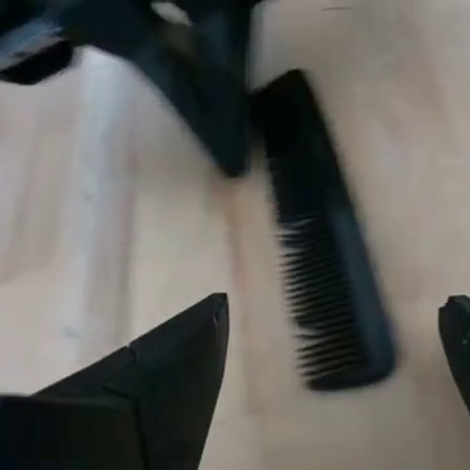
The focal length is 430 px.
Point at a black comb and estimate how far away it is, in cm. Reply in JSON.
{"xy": [346, 351], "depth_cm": 12.3}
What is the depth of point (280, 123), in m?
0.172
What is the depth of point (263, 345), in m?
0.133
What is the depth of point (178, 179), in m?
0.181
